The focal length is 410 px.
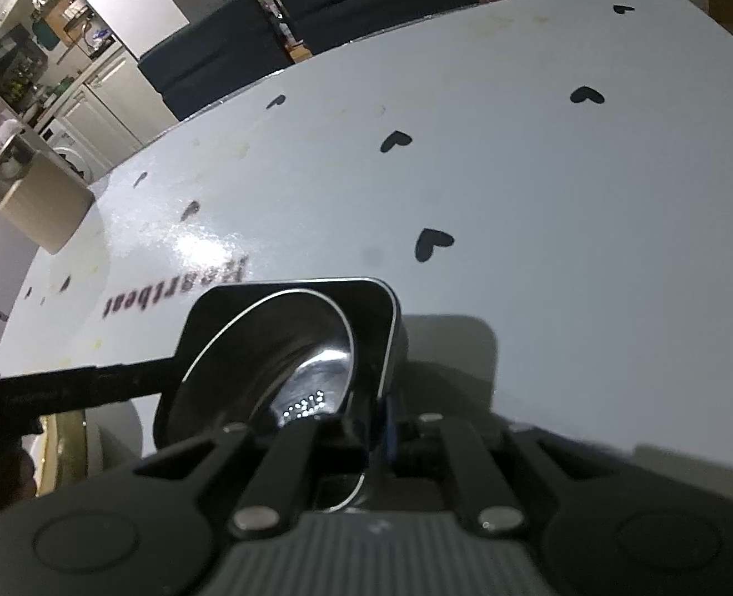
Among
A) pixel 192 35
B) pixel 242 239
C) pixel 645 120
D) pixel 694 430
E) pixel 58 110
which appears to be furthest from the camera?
pixel 58 110

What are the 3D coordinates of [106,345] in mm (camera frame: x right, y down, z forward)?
(-271, 48, 368)

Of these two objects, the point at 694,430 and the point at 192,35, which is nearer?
the point at 694,430

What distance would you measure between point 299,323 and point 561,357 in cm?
12.9

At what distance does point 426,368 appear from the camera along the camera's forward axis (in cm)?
21.3

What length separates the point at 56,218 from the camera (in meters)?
0.589

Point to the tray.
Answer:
[387, 338]

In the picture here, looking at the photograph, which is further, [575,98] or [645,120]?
[575,98]

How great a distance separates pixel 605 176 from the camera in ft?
0.720

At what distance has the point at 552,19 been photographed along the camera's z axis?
1.075ft

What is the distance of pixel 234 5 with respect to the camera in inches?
27.62

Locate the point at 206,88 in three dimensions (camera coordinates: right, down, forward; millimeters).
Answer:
(-410, -530, 901)

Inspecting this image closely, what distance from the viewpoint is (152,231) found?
1.427 ft

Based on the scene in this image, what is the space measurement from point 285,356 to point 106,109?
9.242 ft

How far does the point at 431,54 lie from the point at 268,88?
238mm

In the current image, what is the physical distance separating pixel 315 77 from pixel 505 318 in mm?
392

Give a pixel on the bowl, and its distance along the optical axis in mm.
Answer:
[290, 349], 209 mm

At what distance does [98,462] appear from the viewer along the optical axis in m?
0.282

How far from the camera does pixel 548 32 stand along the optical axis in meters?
0.317
